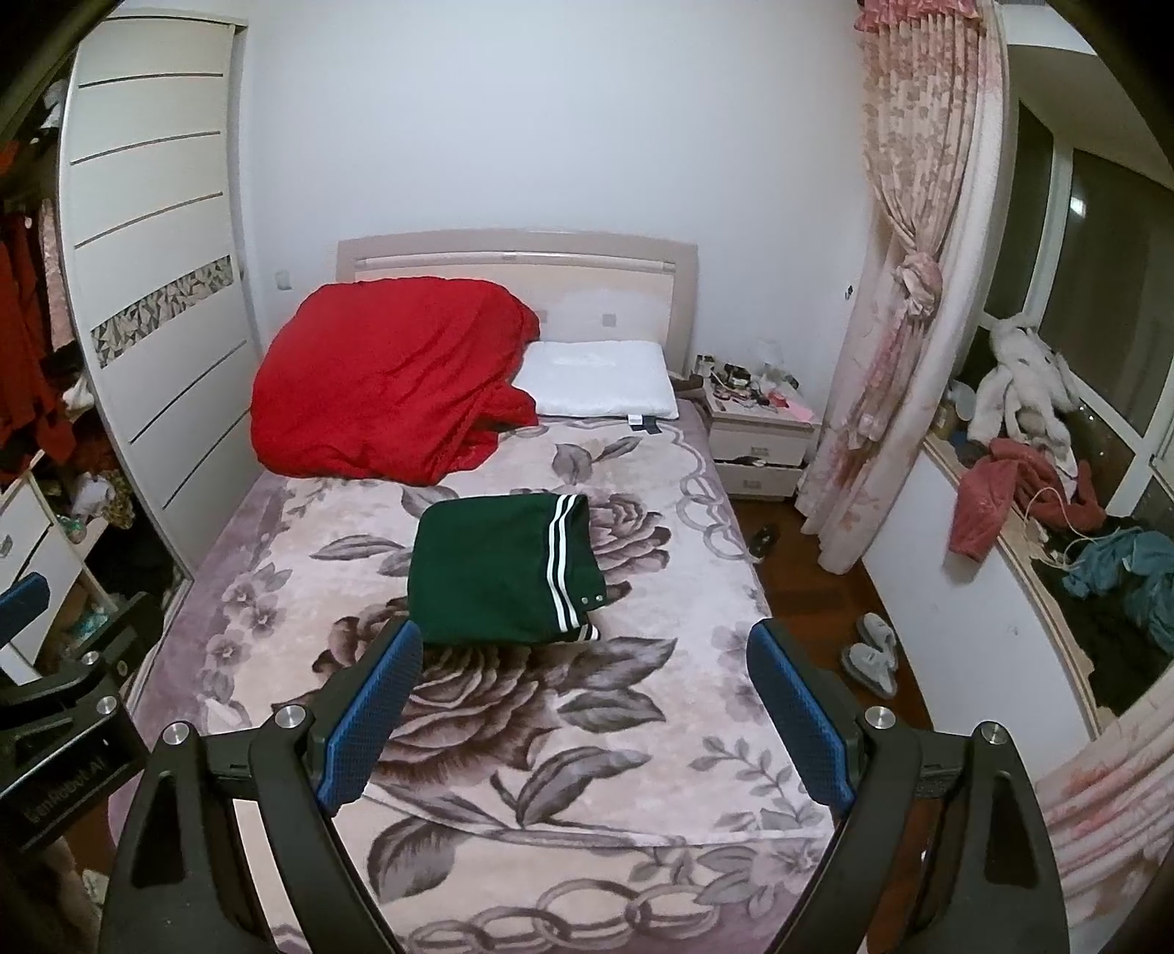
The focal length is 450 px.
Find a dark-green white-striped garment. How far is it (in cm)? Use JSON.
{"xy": [486, 544], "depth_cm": 80.1}
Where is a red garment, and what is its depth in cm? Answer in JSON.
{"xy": [385, 379], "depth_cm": 106.8}
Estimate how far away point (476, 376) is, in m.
1.191
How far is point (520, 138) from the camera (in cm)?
115.5
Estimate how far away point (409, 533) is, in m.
0.952
